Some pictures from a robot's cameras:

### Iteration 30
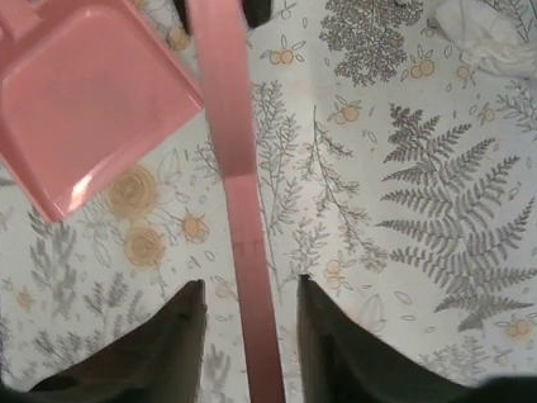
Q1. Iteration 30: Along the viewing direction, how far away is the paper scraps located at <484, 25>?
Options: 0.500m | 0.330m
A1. 0.330m


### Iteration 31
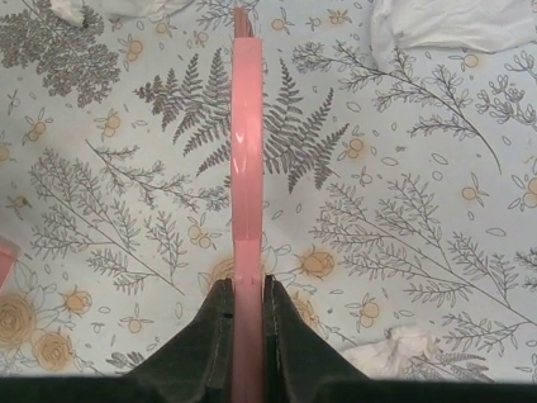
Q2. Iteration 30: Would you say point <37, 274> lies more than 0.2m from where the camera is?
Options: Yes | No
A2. Yes


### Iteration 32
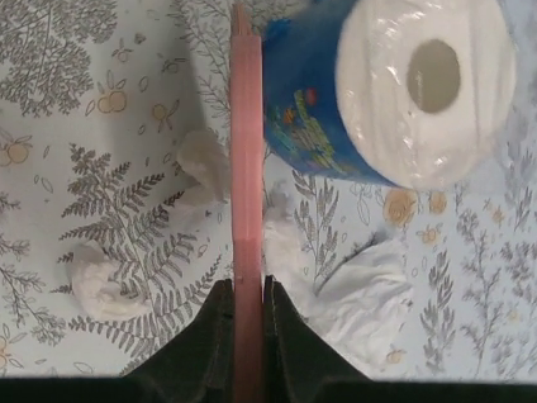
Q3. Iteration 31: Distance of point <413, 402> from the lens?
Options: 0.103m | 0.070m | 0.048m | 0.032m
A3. 0.032m

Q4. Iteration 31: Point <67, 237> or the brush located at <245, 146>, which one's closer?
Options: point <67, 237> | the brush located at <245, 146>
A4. the brush located at <245, 146>

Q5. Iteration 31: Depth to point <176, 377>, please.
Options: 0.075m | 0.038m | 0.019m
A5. 0.075m

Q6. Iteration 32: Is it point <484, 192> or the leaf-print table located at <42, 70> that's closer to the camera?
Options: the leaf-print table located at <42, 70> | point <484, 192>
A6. the leaf-print table located at <42, 70>

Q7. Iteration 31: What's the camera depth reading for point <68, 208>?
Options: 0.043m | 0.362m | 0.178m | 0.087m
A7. 0.362m

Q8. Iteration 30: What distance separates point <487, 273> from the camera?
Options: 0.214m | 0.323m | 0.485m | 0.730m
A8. 0.323m

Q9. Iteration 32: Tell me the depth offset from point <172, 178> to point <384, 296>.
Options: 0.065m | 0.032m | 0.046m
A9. 0.065m

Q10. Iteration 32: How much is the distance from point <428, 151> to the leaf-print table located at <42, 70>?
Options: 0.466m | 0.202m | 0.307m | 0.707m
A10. 0.202m

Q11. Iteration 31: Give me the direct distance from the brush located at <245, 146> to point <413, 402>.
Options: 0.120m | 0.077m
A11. 0.120m

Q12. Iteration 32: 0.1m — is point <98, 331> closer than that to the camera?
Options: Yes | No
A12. No

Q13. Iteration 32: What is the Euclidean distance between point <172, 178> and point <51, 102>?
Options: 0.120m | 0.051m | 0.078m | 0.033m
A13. 0.078m

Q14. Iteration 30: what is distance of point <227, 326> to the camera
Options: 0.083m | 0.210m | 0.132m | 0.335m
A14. 0.335m

